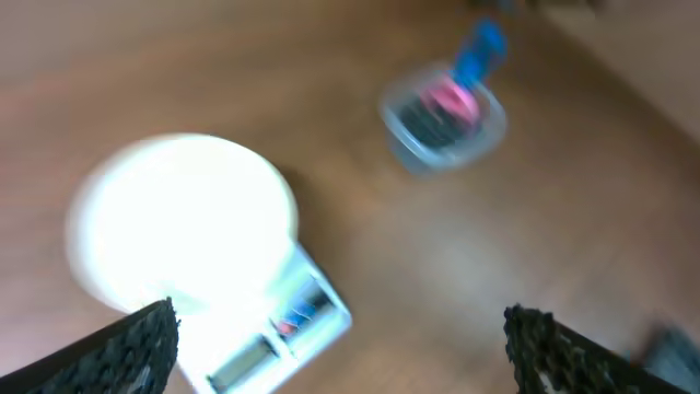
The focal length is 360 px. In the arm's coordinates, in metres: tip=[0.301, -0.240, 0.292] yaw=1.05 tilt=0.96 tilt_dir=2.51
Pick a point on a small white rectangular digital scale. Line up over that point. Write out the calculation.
Small white rectangular digital scale: at (244, 350)
Going straight down, the gripper lands at: (298, 371)
Offset right in the image ≈ -0.053 m
Offset up in the image ≈ 0.017 m
Image right, in the arm's axes = (cos(yaw), sin(yaw)) = (cos(1.05), sin(1.05)) = (0.498, 0.867)
Image up, in the arm's axes = (-sin(yaw), cos(yaw)) = (-0.867, 0.498)
Move = offset right · image right + offset up · image up = -0.053 · (0.498, 0.867) + 0.017 · (-0.867, 0.498) = (-0.041, -0.037) m
New position = tip + move = (0.301, -0.240) + (-0.041, -0.037) = (0.260, -0.277) m
Length of the move = √((-0.041)² + (-0.037)²) = 0.055 m
Lined up already (within 0.02 m)? 0.055 ≥ 0.02, so no
